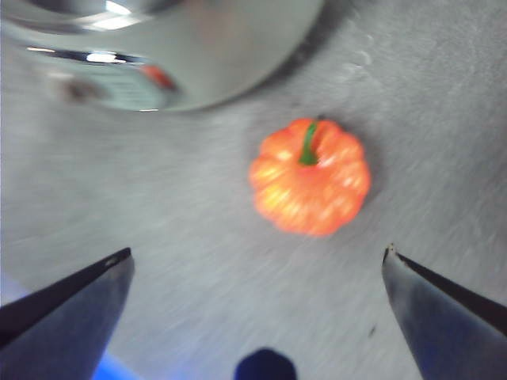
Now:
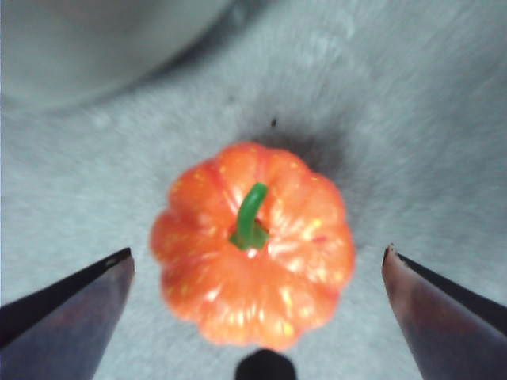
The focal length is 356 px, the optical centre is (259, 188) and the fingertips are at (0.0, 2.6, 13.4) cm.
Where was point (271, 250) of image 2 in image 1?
[319, 168]
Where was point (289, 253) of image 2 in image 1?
[329, 168]
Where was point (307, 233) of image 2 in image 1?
[339, 157]
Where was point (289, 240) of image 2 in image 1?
[329, 161]
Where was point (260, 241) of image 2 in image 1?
[312, 160]
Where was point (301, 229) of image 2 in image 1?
[336, 155]
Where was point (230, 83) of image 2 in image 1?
[295, 95]
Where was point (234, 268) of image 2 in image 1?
[298, 178]
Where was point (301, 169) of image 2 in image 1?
[336, 127]
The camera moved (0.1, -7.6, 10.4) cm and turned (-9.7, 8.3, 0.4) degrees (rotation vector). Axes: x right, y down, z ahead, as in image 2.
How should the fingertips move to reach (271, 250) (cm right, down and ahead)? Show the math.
In image 1: (319, 168)
Lens distortion: small
Without the rotation = (319, 168) rotated by (9.7, -8.3, -0.4) degrees = (267, 107)
Parallax in y = 107 - 250 = -143 px
Pixels from centre = 107 - 188 = -81 px
Depth = (focal length * move down - pixels from centre * move ahead) / parallax = (356 * (-7.6) - (-81) * 10.4) / (-143) = (-2705.6 - (-842.4)) / (-143) = -1863.2 / (-143) = 13.0 cm
Right of the camera = (x - centre x) * depth / focal length = (271 - 259) * 13.0 / 356 = 0.4 cm
Down from the camera = (y - centre y) * depth / focal length = (250 - 188) * 13.0 / 356 = 2.3 cm
Offset = (right, down, depth) - fingertips = (0.4, 2.3, 13.0) - (0.0, 2.6, 13.4) = (0.4, -0.3, -0.4) cm
Between the fingers? yes
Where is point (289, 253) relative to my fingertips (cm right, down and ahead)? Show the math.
In image 1: (329, 168)
Lens distortion: small
Without the rotation = (329, 168) rotated by (9.7, -8.3, -0.4) degrees = (277, 107)
Parallax in y = 107 - 253 = -146 px
Pixels from centre = 107 - 188 = -81 px
Depth = (focal length * move down - pixels from centre * move ahead) / parallax = (356 * (-7.6) - (-81) * 10.4) / (-146) = (-2705.6 - (-842.4)) / (-146) = -1863.2 / (-146) = 12.8 cm
Right of the camera = (x - centre x) * depth / focal length = (289 - 259) * 12.8 / 356 = 1.1 cm
Down from the camera = (y - centre y) * depth / focal length = (253 - 188) * 12.8 / 356 = 2.3 cm
Offset = (right, down, depth) - fingertips = (1.1, 2.3, 12.8) - (0.0, 2.6, 13.4) = (1.1, -0.3, -0.6) cm
Between the fingers? yes
